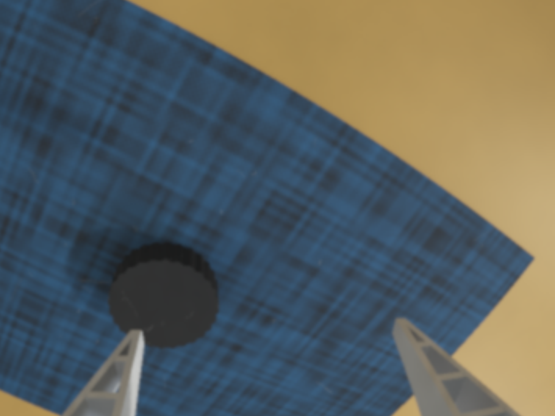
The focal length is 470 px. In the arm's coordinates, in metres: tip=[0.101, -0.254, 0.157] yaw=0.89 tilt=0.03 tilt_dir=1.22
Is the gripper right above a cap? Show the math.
Cap: at (164, 294)
Going straight down, the gripper lands at: (249, 227)
Gap right in the image ~ -0.039 m
Gap up in the image ~ -0.024 m
Image right, in the arm's axes = (cos(yaw), sin(yaw)) = (cos(0.89), sin(0.89)) = (0.629, 0.777)
Image up, in the arm's axes = (-sin(yaw), cos(yaw)) = (-0.777, 0.629)
Move = gap right * image right + gap up * image up = -0.039 * (0.629, 0.777) + (-0.024) * (-0.777, 0.629) = (-0.006, -0.045) m
Target = tip + move = (0.101, -0.254) + (-0.006, -0.045) = (0.095, -0.299) m
Distance to move = sqrt((-0.006)**2 + (-0.045)**2) = 0.045 m
Lined up (within 0.02 m)? 0.045 >= 0.02, so no
